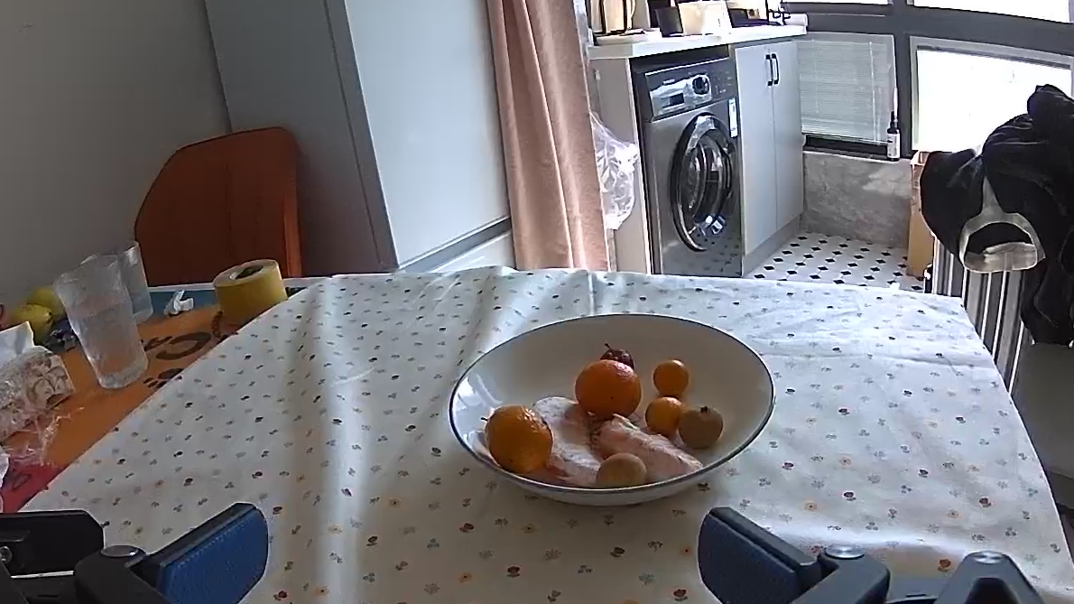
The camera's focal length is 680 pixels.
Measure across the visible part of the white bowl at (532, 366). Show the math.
Actual size ≈ 19.6 cm
Opposite edges: (449, 410), (772, 410)
Size in pixels = 772 - 449 = 323 px
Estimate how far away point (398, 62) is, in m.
1.137
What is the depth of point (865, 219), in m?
2.498
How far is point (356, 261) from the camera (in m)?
1.284
